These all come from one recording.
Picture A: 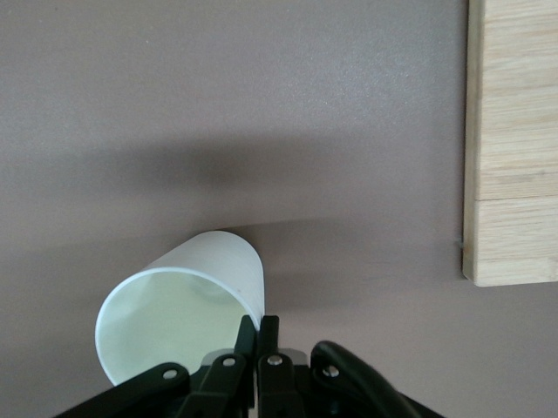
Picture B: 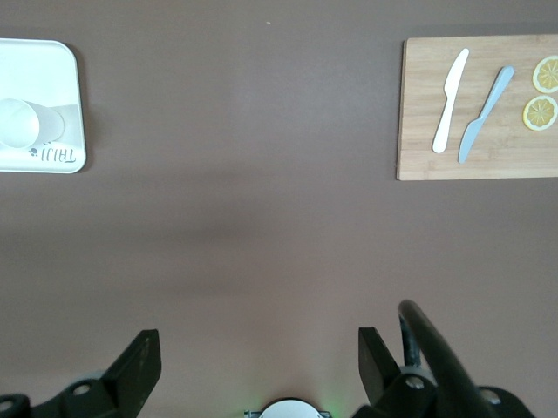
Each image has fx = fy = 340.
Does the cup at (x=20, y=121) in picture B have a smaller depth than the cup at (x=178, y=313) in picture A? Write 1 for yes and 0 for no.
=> 0
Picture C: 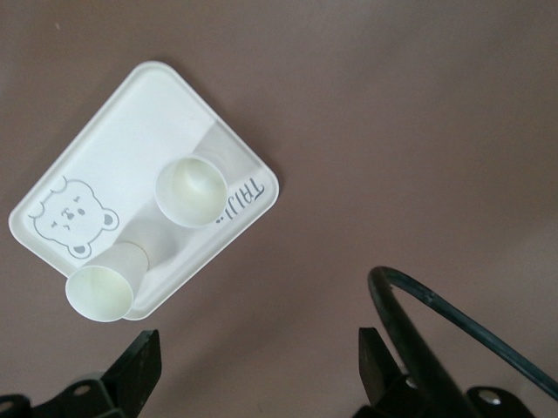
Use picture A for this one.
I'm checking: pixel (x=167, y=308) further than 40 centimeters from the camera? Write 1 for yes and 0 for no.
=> 0
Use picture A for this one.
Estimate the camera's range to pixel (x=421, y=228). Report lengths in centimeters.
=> 21.0
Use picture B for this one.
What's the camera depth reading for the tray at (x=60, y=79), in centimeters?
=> 57.3
